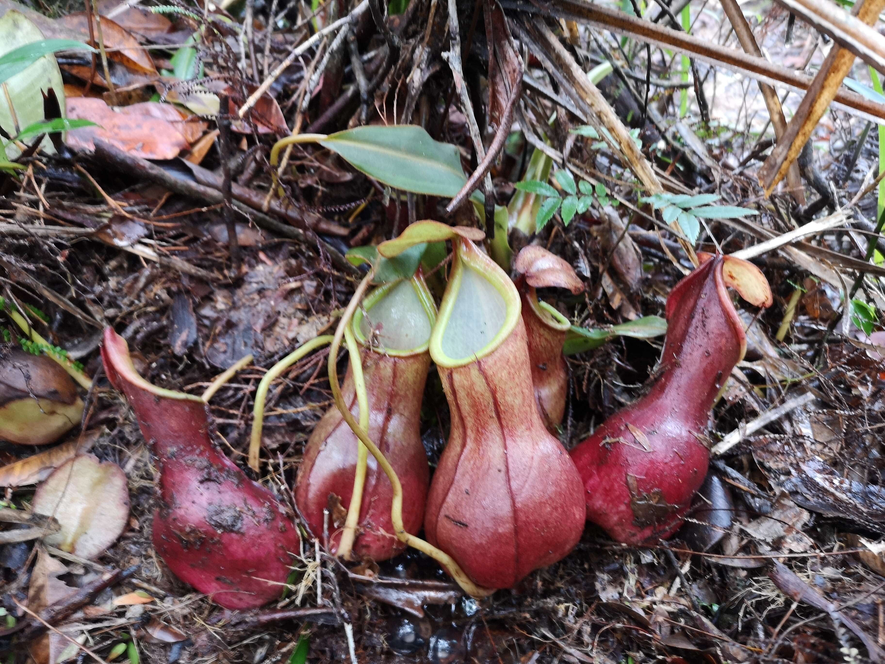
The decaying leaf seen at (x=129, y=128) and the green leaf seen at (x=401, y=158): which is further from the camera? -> decaying leaf
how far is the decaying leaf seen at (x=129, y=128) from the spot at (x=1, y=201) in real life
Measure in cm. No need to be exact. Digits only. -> 8
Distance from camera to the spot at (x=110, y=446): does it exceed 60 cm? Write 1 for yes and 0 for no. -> 0
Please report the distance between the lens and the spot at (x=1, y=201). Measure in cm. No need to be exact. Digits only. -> 32
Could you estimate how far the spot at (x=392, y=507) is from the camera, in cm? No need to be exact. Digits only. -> 29
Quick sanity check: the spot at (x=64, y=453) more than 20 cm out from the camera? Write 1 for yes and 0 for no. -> 1
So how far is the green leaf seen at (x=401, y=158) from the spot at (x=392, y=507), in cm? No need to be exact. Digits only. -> 15
